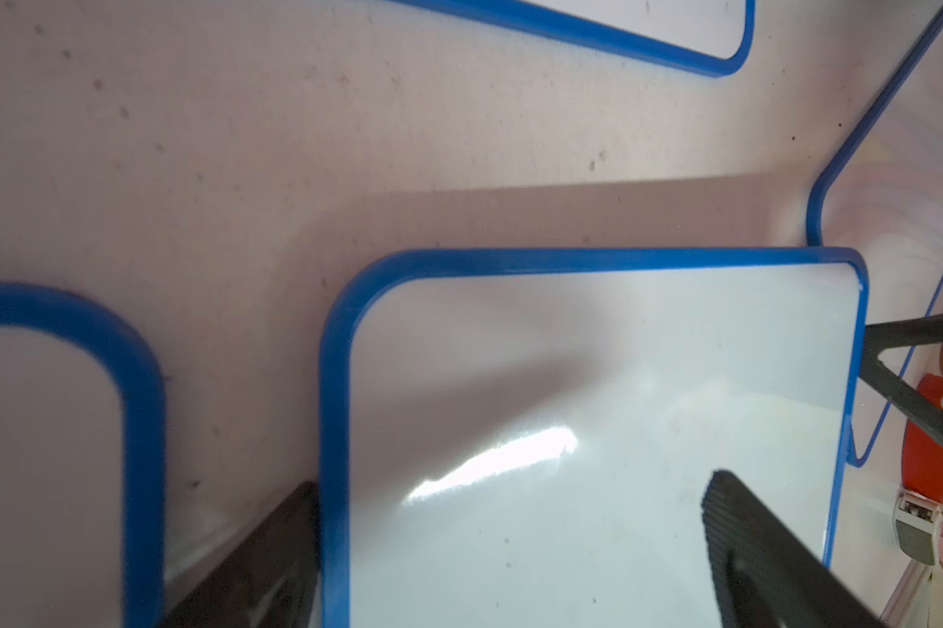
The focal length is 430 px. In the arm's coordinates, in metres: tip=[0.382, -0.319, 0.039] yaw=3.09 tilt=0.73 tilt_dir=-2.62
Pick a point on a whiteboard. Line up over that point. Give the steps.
Whiteboard: pixel (538, 407)
Going straight down, the gripper lands at: (450, 462)
Offset right in the picture ≈ 0.027 m
Offset up in the picture ≈ 0.008 m
Picture right, in the arm's axes = (cos(yaw), sin(yaw)) = (cos(3.09), sin(3.09)) = (-0.999, 0.052)
Picture up, in the arm's axes = (-sin(yaw), cos(yaw)) = (-0.052, -0.999)
Move = offset right × picture right + offset up × picture up = 0.027 × (-0.999, 0.052) + 0.008 × (-0.052, -0.999) = (-0.027, -0.007) m
New position = tip + move = (0.382, -0.319) + (-0.027, -0.007) = (0.355, -0.326) m
Distance to move = √((-0.027)² + (-0.007)²) = 0.028 m
Lined up already (within 0.02 m)? 0.028 ≥ 0.02, so no
